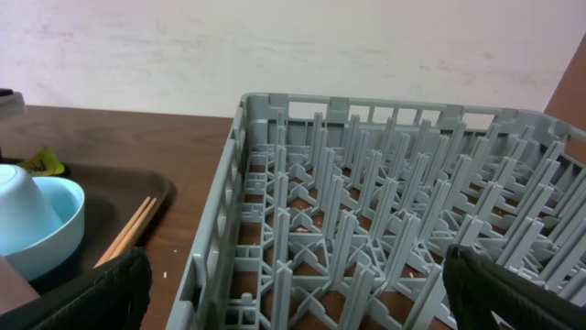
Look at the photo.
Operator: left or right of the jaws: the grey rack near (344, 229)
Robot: right
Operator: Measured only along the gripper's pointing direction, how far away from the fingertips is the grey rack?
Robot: approximately 0.135 metres
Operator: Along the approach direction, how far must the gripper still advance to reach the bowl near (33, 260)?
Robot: approximately 0.119 metres
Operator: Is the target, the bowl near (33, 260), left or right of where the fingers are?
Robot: left
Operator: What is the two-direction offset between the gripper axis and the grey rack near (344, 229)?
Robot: 0.045 metres to the right; 0.085 metres down
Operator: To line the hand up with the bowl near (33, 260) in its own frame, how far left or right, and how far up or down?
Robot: 0.218 metres to the left; 0.106 metres down
